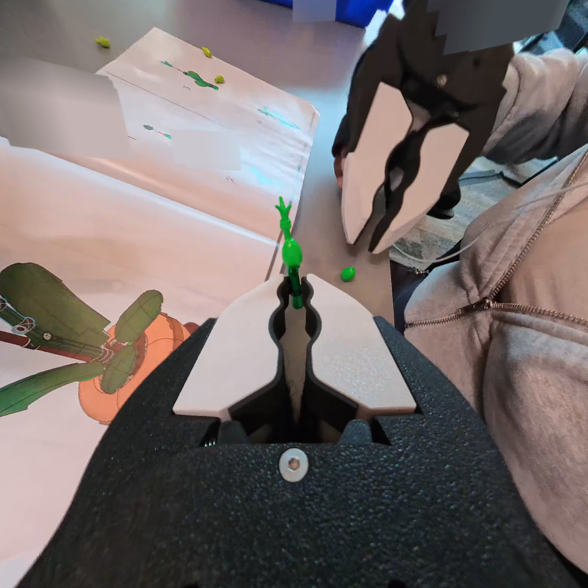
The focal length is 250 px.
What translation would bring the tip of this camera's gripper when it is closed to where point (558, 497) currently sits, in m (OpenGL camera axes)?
(0.159, -0.131, -0.004)

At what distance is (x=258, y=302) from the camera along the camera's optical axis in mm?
105

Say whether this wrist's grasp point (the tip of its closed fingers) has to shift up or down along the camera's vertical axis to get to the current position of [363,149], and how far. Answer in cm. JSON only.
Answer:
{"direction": "up", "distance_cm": 7.9}

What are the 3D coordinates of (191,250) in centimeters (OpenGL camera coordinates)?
(-6.5, 2.8, -15.6)

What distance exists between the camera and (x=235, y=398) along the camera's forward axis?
0.219 feet

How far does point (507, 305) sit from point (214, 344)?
0.209m

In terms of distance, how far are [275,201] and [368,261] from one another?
3.57 inches

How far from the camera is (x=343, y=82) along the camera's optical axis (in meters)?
0.320

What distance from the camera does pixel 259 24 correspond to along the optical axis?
308 mm

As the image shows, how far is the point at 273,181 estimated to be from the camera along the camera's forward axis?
205mm

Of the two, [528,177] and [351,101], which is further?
[528,177]

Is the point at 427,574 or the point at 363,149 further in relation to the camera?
the point at 363,149

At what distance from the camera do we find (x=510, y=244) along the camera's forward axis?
19.1cm

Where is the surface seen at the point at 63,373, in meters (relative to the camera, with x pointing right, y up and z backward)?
(-0.105, -0.036, -0.113)

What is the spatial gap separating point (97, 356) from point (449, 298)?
279 millimetres

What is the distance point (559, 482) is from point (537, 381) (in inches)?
2.27

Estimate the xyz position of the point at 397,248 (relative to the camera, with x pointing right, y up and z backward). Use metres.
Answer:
(0.535, 0.235, -1.272)

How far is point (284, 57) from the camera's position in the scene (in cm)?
29.7

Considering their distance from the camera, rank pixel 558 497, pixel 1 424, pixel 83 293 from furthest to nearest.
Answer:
pixel 558 497, pixel 83 293, pixel 1 424

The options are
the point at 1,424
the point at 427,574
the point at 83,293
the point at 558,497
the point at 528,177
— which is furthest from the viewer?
the point at 528,177

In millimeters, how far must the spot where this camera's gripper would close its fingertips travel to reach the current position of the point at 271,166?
123

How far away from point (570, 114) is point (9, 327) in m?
0.460

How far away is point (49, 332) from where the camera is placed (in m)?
0.117

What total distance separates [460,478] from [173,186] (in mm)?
201

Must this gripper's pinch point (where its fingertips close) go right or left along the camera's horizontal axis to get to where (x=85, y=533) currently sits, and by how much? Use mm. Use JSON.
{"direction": "left", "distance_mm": 38}

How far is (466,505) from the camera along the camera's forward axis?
44 mm

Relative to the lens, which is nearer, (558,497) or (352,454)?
(352,454)
